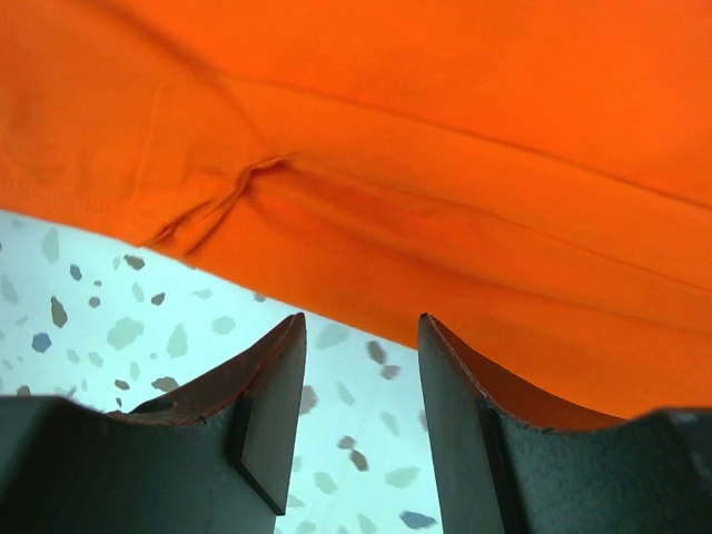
Say how far the surface at column 149, row 79 is from the surface at column 19, row 268. I need it in mm.
=> 156
Next, the distance between the surface at column 35, row 126 and the surface at column 279, row 304. I need it in mm.
=> 153
From the camera's viewpoint, is the surface at column 149, row 79 closer in than the surface at column 19, row 268?
=> yes
Of the surface at column 310, row 493 and the surface at column 35, row 126, which has the smaller depth?
=> surface at column 35, row 126
The surface at column 279, row 304 is how far from the camera (mm)?
=> 238
